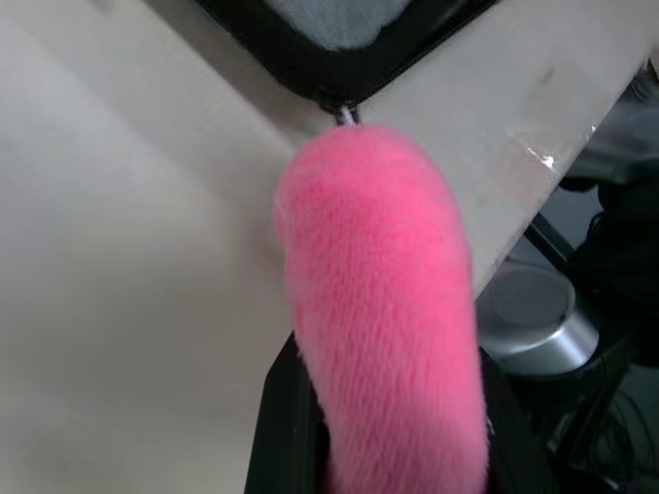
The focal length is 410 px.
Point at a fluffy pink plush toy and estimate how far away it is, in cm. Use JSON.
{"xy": [378, 273], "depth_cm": 5.7}
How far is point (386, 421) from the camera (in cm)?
5.3
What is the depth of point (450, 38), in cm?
14.5
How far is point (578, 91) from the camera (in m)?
0.160
